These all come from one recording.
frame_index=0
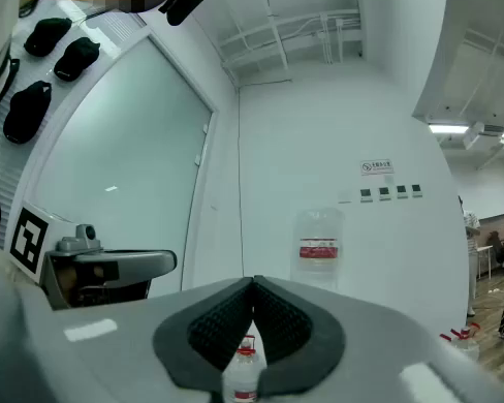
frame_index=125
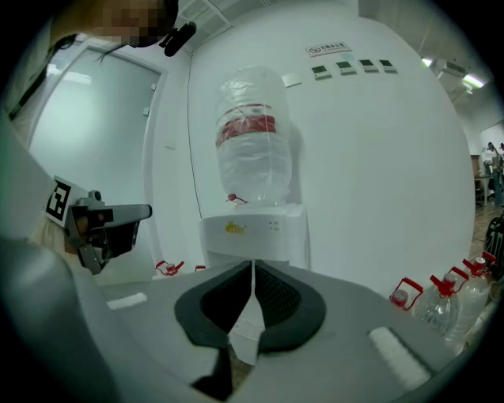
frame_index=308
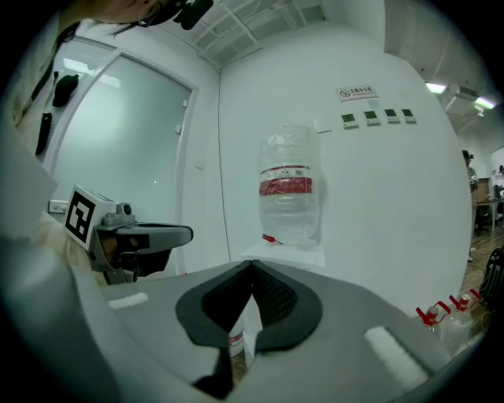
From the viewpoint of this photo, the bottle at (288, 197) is 0.4 meters away.
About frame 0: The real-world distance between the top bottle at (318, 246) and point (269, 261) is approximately 0.4 meters.
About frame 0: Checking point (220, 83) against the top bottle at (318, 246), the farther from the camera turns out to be point (220, 83).
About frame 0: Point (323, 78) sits 1.4 meters from the camera.
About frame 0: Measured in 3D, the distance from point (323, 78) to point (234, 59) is 1.1 meters.
